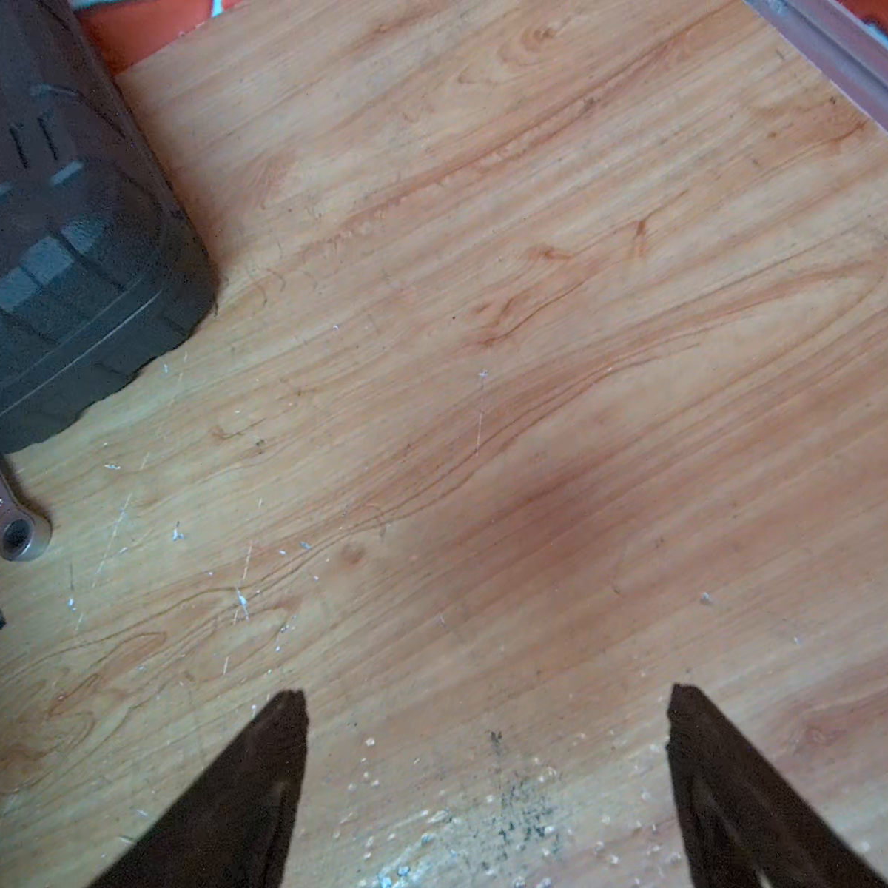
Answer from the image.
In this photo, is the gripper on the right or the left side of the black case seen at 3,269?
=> right
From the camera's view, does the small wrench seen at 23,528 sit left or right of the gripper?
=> left
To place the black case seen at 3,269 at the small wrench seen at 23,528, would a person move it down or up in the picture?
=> down
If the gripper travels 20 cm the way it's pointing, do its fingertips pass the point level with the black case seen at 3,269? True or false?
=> true
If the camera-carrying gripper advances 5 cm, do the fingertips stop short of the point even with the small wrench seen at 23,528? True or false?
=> true
